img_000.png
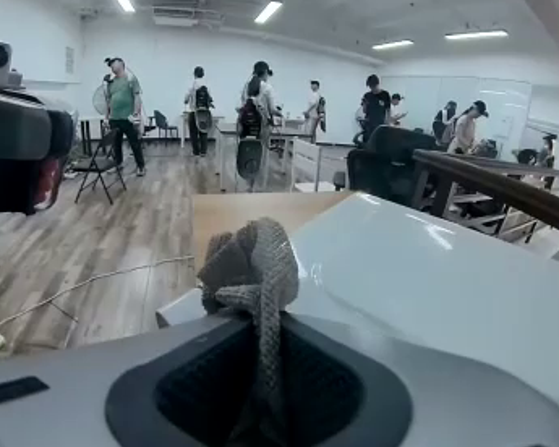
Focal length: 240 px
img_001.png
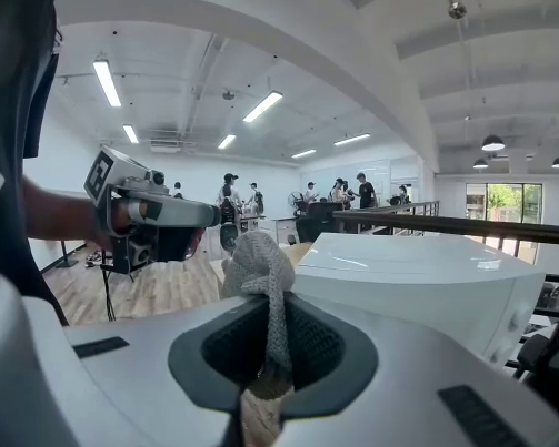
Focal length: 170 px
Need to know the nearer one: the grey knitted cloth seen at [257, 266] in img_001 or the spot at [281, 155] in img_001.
the grey knitted cloth seen at [257, 266] in img_001
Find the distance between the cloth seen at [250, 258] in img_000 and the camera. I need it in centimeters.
about 11 centimeters
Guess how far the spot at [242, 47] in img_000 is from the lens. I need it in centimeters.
about 472 centimeters
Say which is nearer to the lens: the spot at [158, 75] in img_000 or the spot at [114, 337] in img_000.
the spot at [114, 337] in img_000
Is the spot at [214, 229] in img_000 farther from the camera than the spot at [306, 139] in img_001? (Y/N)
N
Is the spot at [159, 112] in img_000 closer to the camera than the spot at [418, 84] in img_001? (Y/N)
N
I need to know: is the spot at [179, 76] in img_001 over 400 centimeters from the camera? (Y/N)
N
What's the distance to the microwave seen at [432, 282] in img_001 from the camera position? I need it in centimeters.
about 18 centimeters
